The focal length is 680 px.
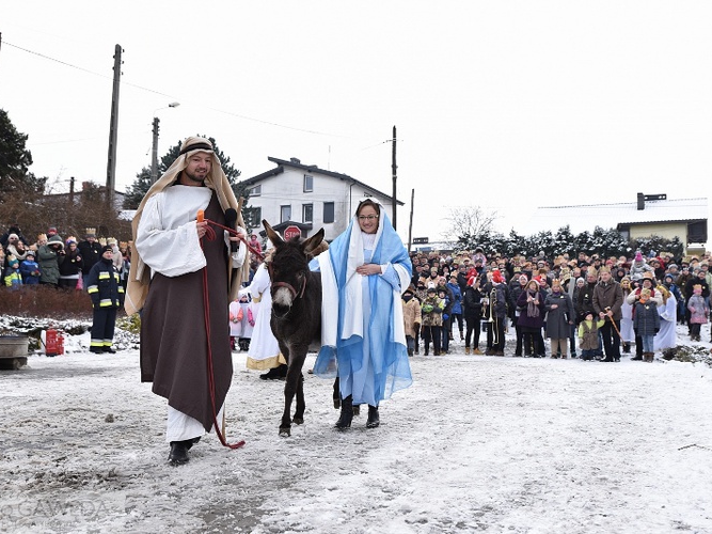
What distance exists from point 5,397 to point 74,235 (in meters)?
17.4

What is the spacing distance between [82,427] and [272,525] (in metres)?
3.26

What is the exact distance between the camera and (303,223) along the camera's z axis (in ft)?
189

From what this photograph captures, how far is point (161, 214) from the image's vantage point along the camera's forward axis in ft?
18.2

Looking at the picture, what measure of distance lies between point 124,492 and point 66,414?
299cm

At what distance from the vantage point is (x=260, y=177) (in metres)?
59.4

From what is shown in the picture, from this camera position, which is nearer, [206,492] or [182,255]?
[206,492]

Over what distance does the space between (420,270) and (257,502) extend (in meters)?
17.2

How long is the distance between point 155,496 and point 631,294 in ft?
48.7

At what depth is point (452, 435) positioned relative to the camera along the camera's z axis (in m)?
6.12

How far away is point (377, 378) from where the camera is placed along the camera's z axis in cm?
656

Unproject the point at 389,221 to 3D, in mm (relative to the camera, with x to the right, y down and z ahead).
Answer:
(343, -471, 7057)

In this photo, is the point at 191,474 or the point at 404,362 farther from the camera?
the point at 404,362

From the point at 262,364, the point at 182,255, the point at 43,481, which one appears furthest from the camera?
the point at 262,364

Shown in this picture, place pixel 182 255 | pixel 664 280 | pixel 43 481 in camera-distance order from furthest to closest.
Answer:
pixel 664 280 > pixel 182 255 > pixel 43 481

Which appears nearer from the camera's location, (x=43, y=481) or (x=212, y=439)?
(x=43, y=481)

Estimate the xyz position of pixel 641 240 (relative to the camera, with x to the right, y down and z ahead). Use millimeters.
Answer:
(15055, -1381, 36014)

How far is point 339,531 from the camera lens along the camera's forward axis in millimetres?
3605

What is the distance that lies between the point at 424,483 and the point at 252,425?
2406 mm

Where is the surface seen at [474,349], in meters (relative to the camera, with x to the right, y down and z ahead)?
(3.03, 2.12, 17.43)

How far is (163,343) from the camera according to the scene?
5.20 metres

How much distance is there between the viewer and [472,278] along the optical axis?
17.8m

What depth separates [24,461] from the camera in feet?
16.1
